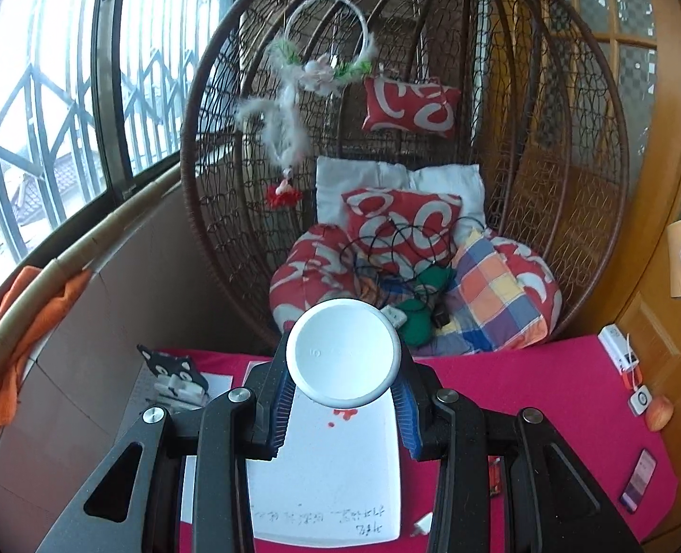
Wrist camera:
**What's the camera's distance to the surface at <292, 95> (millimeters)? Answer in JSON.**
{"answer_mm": 454}

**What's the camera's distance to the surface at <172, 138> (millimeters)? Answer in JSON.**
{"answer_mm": 839}

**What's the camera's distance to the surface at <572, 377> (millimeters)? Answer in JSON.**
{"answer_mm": 483}

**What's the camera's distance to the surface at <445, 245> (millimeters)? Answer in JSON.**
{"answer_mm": 860}

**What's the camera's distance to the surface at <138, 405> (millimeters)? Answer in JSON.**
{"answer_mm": 404}

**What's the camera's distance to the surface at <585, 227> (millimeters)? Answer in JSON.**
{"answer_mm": 563}

